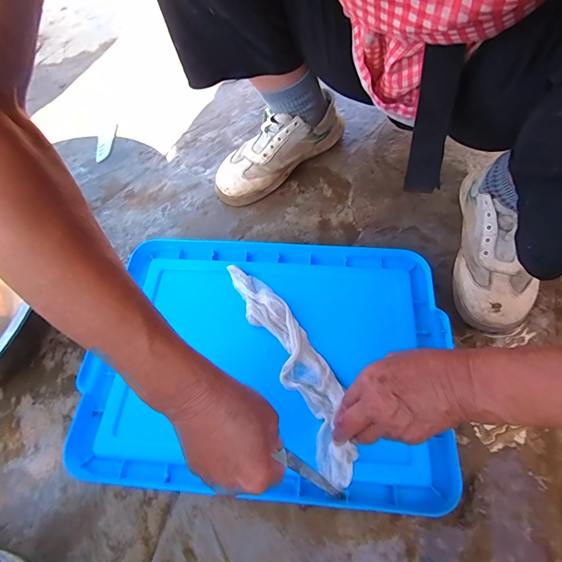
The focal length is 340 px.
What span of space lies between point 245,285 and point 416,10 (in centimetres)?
32.7

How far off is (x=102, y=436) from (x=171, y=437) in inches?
2.93

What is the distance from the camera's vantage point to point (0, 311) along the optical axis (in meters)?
0.459

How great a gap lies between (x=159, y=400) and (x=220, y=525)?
0.195 m

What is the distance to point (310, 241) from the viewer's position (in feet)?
1.660

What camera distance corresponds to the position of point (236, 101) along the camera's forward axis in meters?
0.657

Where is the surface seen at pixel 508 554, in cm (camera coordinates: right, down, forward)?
(21.7, 26.1, 32.3)

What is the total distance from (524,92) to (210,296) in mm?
379

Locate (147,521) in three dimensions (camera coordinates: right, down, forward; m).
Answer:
(-0.136, 0.245, 0.345)

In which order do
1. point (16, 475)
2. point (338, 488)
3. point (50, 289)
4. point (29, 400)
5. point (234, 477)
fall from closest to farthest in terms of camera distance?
point (50, 289)
point (234, 477)
point (338, 488)
point (16, 475)
point (29, 400)

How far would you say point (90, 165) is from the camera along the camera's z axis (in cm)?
60.1

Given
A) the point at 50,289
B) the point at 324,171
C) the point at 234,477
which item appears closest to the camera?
the point at 50,289

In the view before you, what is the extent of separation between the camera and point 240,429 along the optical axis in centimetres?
24.4

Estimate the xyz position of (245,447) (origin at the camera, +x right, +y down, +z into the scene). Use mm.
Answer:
(-26, 120, 244)

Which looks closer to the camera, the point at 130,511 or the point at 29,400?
the point at 130,511

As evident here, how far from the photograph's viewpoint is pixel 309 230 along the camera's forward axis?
0.514m

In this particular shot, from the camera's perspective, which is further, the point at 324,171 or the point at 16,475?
the point at 324,171

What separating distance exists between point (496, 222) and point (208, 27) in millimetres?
388

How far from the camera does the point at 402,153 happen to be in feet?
1.866

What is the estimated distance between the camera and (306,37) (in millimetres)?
351

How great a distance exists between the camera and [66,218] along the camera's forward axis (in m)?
0.193

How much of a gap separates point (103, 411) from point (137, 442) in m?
0.055

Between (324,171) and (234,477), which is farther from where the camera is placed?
(324,171)
